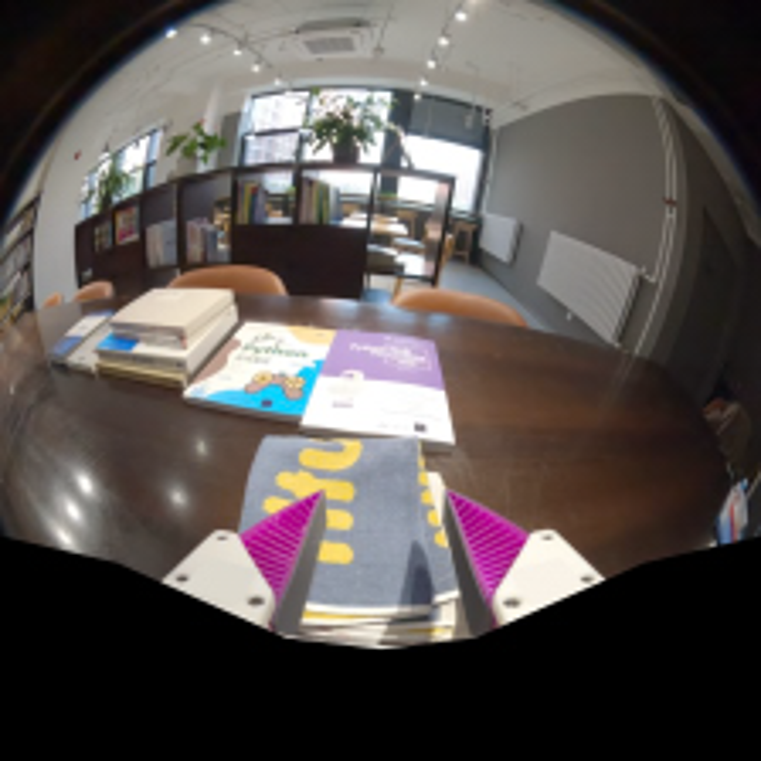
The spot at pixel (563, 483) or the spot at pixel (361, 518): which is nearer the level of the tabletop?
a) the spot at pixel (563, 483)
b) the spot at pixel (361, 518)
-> a
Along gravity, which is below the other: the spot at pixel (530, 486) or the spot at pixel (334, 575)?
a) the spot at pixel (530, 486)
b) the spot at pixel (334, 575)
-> a
